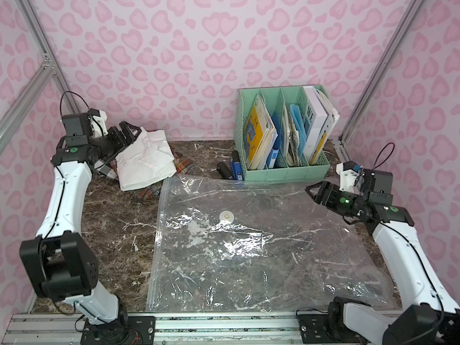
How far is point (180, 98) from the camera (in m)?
1.107
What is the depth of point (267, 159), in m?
0.989
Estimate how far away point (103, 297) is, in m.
0.593
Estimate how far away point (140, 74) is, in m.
1.026
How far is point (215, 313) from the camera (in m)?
0.775
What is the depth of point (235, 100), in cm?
110.7
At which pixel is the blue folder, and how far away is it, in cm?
(277, 121), 105.7 cm
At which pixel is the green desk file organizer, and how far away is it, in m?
(278, 131), 0.903 m
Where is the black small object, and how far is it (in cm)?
(223, 170), 109.5 cm
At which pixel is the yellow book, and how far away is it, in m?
(260, 133), 0.966 m
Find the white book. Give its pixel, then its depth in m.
(321, 117), 0.946 m
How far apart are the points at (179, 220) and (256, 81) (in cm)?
61.2
